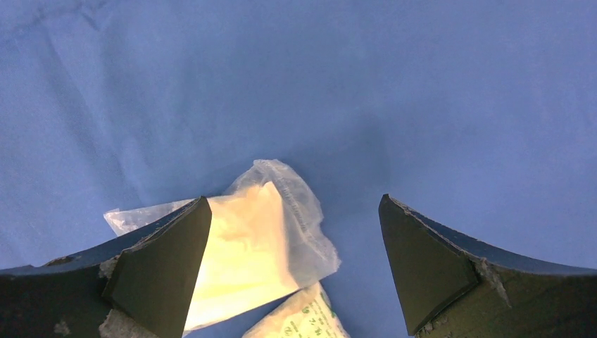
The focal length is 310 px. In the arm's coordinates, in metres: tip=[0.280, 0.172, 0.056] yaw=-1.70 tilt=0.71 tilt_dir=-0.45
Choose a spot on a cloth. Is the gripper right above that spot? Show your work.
Cloth: at (422, 101)
Spot straight below the gripper: (279, 185)
Error right in the picture ≈ 0.098 m
Error up in the picture ≈ 0.049 m
Picture right, in the arm's axes = (cos(yaw), sin(yaw)) = (cos(-1.70), sin(-1.70)) = (-0.129, -0.992)
Picture up, in the arm's axes = (-sin(yaw), cos(yaw)) = (0.992, -0.129)
Move = error right · picture right + error up · picture up = 0.098 · (-0.129, -0.992) + 0.049 · (0.992, -0.129) = (0.036, -0.104) m
Goal = tip + move = (0.280, 0.172) + (0.036, -0.104) = (0.316, 0.068) m
Distance to move = √(0.036² + (-0.104)²) = 0.110 m
Lined up (within 0.02 m)? 0.110 ≥ 0.02, so no
